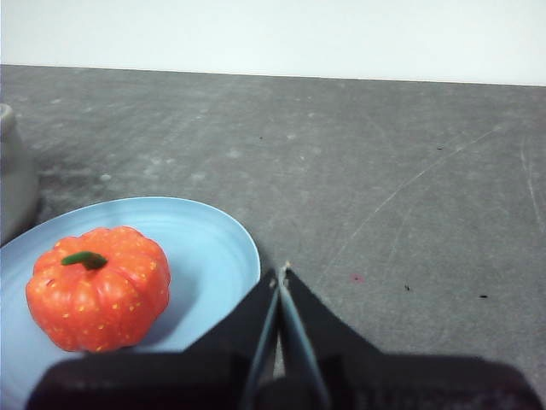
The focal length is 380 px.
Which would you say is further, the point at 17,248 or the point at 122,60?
the point at 122,60

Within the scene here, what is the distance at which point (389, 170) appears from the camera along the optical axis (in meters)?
0.432

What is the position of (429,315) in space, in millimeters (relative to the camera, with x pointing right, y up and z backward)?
(103, -77, -265)

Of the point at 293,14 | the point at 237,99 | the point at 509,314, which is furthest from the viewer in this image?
the point at 293,14

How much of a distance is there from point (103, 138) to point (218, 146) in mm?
157

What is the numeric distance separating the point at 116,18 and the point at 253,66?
0.930ft

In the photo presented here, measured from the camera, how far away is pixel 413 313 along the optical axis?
0.266 m

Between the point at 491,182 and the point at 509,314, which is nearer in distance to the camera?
the point at 509,314

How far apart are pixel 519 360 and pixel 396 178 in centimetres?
21.8

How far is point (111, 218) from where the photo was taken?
1.108ft

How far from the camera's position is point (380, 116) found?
0.566 metres

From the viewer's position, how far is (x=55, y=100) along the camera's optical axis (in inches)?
25.31

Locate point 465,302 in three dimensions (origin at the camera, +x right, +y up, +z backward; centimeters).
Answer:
(13.1, -7.0, -27.3)

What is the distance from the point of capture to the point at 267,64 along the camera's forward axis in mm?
751

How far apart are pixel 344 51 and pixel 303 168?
374mm

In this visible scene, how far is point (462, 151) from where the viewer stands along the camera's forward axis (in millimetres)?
468

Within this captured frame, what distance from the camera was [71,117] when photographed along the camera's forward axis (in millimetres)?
578
